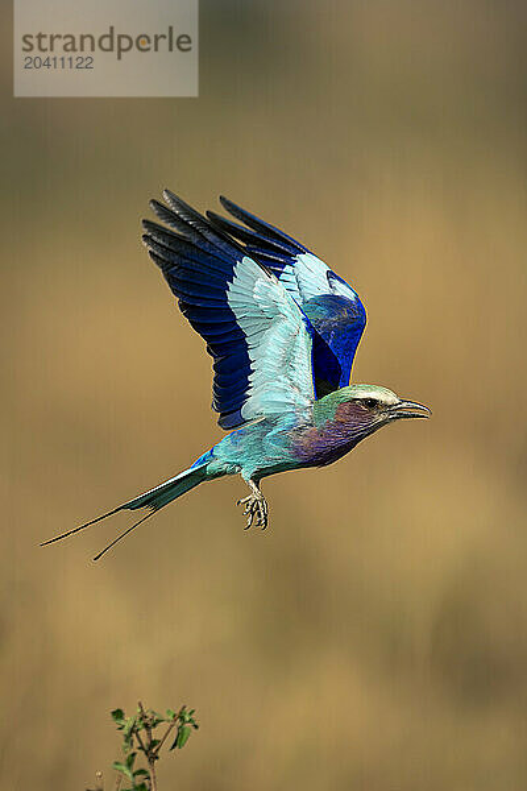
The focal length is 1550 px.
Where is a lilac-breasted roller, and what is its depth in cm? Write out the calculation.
Pixel: (264, 351)
Edges: (221, 198), (266, 525)
Size in the image = √((266 - 221)² + (525 - 198)²) = 330 px
Actual size ≈ 27.0 cm
Distance from the camera = focal length · actual size / size in the image = 1550 · 27.0 / 330 = 126.8 cm
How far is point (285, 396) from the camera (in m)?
1.25
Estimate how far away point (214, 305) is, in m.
1.28
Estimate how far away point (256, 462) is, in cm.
123.2
